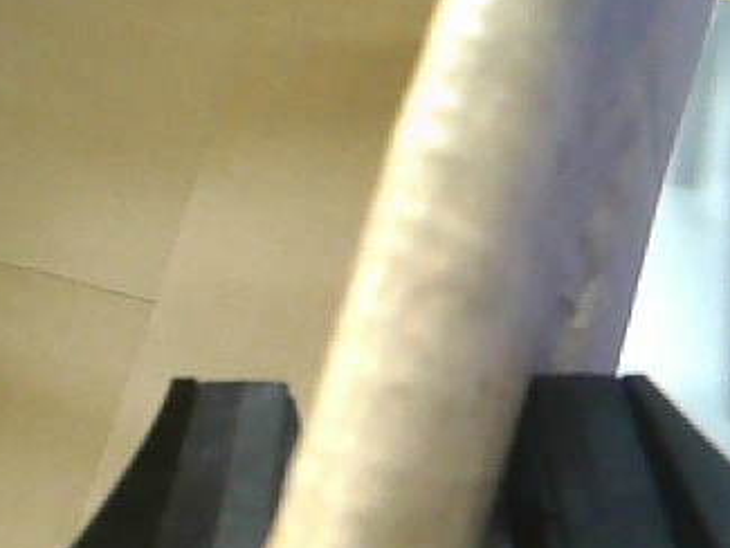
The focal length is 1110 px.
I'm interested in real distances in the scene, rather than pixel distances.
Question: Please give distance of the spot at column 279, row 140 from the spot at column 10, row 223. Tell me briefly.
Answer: Approximately 9.4 cm.

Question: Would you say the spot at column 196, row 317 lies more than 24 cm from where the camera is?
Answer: Yes

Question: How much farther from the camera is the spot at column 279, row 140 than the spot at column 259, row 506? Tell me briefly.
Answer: Looks like 25.1 cm.

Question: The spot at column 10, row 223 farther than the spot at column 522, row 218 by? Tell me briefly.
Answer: Just about 28.2 cm.

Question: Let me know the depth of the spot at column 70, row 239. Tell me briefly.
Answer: Around 36.0 cm.

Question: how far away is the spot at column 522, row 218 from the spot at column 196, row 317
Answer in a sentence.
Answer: It comes to 26.6 cm.

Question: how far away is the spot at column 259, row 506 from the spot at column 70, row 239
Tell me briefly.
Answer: ~27.9 cm

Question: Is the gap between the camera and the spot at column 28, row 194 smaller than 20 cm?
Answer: No

